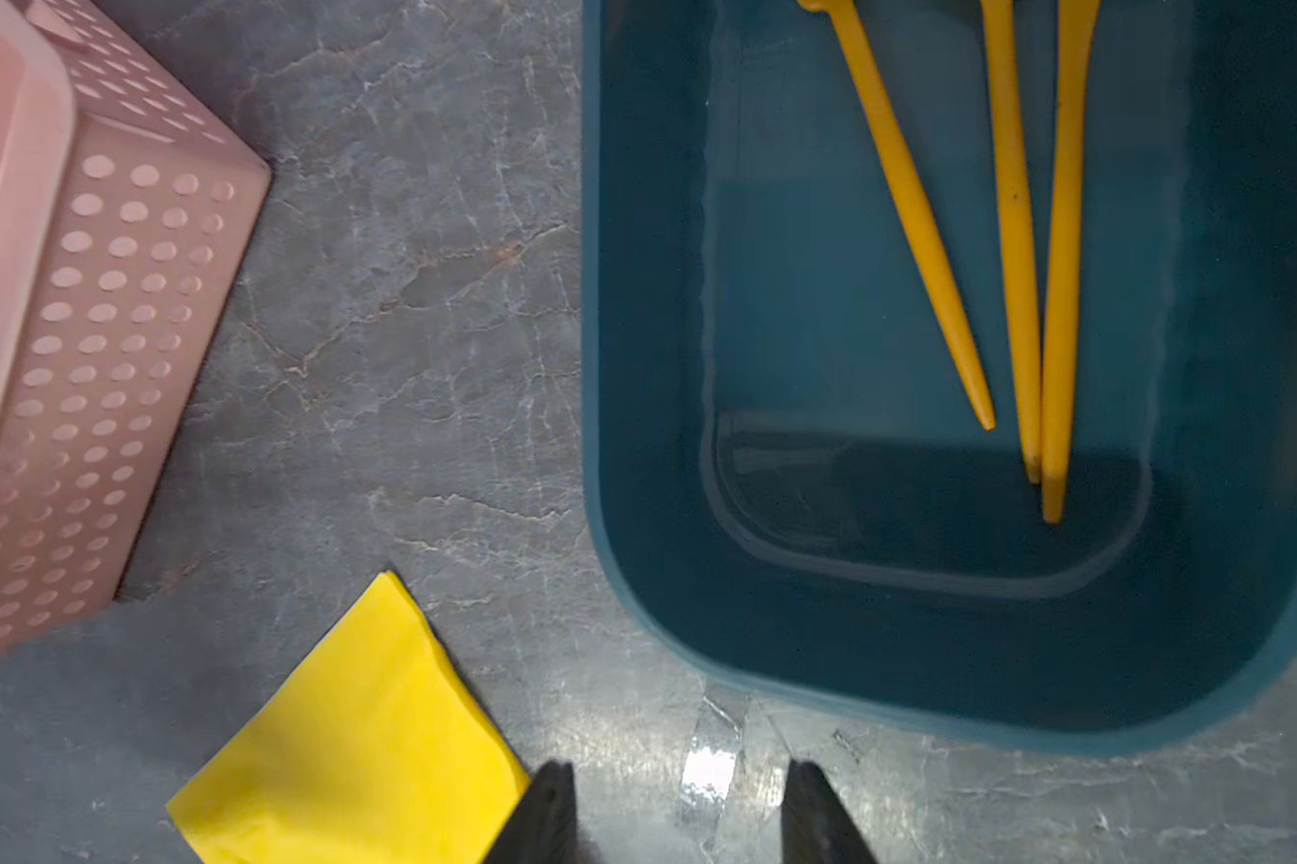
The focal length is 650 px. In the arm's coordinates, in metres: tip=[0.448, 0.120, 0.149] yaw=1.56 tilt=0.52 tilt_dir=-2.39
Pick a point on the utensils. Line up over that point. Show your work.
Utensils: pixel (1008, 168)
Where the gripper would land: (818, 543)
Gap right in the image ≈ 0.053 m
Gap up in the image ≈ 0.111 m
Image right, in the arm's axes = (cos(yaw), sin(yaw)) = (cos(1.56), sin(1.56)) = (0.011, 1.000)
Image up, in the arm's axes = (-sin(yaw), cos(yaw)) = (-1.000, 0.011)
Move = gap right * image right + gap up * image up = 0.053 * (0.011, 1.000) + 0.111 * (-1.000, 0.011) = (-0.110, 0.054) m
New position = tip + move = (0.448, 0.120) + (-0.110, 0.054) = (0.338, 0.174) m
Distance to move = sqrt((-0.110)^2 + 0.054^2) = 0.123 m
Lined up to begin with (within 0.02 m)? 0.123 >= 0.02, so no
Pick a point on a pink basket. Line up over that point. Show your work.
Pink basket: pixel (35, 270)
Where the gripper would land: (818, 543)
Gap right in the image ≈ -0.274 m
Gap up in the image ≈ 0.089 m
Image right, in the arm's axes = (cos(yaw), sin(yaw)) = (cos(1.56), sin(1.56)) = (0.011, 1.000)
Image up, in the arm's axes = (-sin(yaw), cos(yaw)) = (-1.000, 0.011)
Move = gap right * image right + gap up * image up = -0.274 * (0.011, 1.000) + 0.089 * (-1.000, 0.011) = (-0.092, -0.273) m
New position = tip + move = (0.448, 0.120) + (-0.092, -0.273) = (0.356, -0.153) m
Distance to move = sqrt((-0.092)^2 + (-0.273)^2) = 0.288 m
Lined up to begin with (within 0.02 m)? 0.288 >= 0.02, so no
